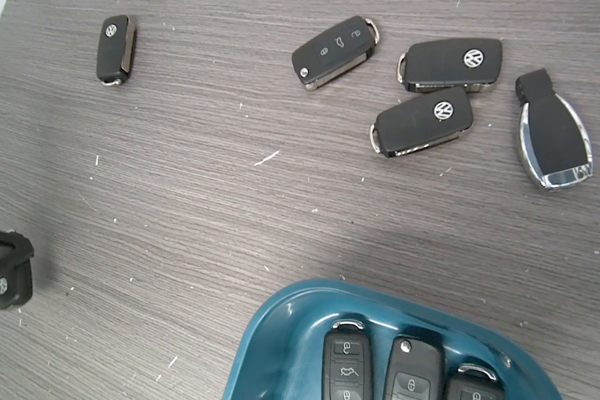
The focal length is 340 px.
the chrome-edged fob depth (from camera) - 21.1 cm
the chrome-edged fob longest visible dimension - 7.4 cm
